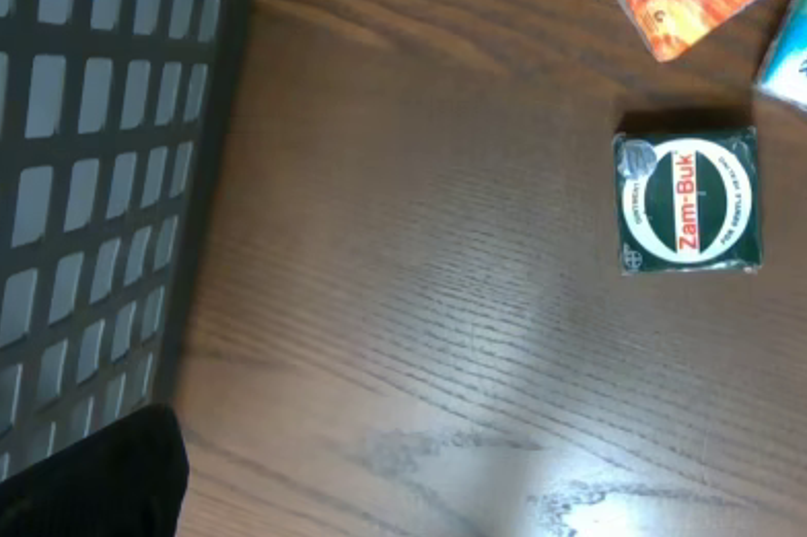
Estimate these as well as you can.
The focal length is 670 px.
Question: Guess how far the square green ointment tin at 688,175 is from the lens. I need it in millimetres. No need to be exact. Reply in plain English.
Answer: I'd say 293 mm.

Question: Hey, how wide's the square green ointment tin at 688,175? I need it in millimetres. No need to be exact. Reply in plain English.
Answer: Somewhere near 60 mm.

